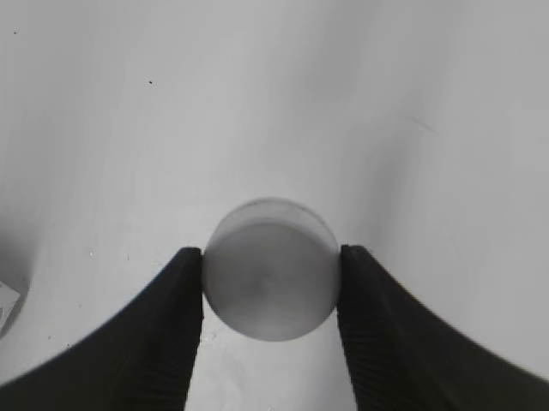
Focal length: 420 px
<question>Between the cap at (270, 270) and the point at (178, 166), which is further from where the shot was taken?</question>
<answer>The point at (178, 166) is further.</answer>
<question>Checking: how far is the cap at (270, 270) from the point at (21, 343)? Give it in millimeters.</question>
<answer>332 mm</answer>
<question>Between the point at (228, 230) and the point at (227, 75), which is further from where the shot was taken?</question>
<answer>The point at (227, 75) is deeper.</answer>
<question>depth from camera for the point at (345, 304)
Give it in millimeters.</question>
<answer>Around 111 mm.</answer>
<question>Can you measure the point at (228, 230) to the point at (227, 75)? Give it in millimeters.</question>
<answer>roughly 255 mm</answer>
